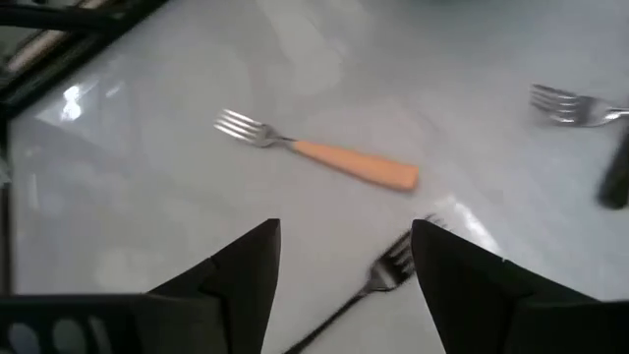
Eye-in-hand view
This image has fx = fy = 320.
Q: Compute the lateral displacement of the mid-tabletop orange-handled fork at <319, 153> from the center of the fingertips. (Unit: millimetres)
A: 10 to the left
Q: How far does the hand have to reach forward to get level with the mid-tabletop orange-handled fork at <319, 153> (millimetres)?
A: 177
